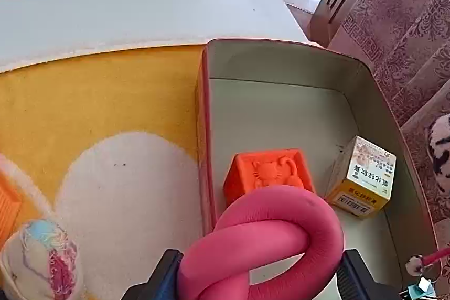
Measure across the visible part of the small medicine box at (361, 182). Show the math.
True size ≈ 6.6 cm
Opposite edges: (346, 212), (380, 148)
Size in the image = sqrt((380 - 346)^2 + (212 - 148)^2) = 72 px
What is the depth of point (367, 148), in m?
0.279
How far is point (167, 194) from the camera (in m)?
0.260
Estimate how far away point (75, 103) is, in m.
0.272
